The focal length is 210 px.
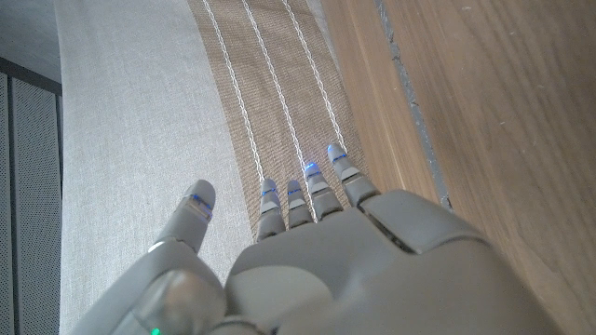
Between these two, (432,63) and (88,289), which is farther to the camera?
(88,289)

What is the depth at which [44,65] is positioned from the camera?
3.434 feet

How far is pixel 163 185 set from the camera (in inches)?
20.95

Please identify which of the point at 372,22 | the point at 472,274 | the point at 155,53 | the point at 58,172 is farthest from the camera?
the point at 58,172

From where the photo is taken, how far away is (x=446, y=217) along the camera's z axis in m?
0.061

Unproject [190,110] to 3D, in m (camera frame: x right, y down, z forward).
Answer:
(-0.279, -0.155, 0.564)

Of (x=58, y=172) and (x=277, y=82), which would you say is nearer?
(x=277, y=82)

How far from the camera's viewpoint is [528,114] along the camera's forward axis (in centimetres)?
12.7

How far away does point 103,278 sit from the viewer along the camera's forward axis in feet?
1.636

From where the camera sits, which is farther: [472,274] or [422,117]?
[422,117]

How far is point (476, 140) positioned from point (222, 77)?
0.573 m

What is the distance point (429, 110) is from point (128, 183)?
665 mm

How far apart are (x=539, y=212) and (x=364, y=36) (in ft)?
1.006

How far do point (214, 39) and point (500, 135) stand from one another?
0.670 m

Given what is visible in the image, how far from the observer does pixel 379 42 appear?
29.4cm

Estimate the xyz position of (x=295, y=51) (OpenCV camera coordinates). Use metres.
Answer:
(0.006, -0.302, 0.566)

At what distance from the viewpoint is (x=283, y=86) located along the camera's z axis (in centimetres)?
55.0

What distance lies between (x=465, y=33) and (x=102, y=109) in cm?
80.5

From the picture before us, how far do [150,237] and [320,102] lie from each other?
20.52 inches

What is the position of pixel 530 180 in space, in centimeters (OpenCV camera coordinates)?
(15.3, 0.5, 13.5)

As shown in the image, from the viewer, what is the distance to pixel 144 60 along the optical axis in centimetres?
61.1

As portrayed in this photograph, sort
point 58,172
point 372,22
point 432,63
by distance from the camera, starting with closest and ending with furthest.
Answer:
point 432,63
point 372,22
point 58,172

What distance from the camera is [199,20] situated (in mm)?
617
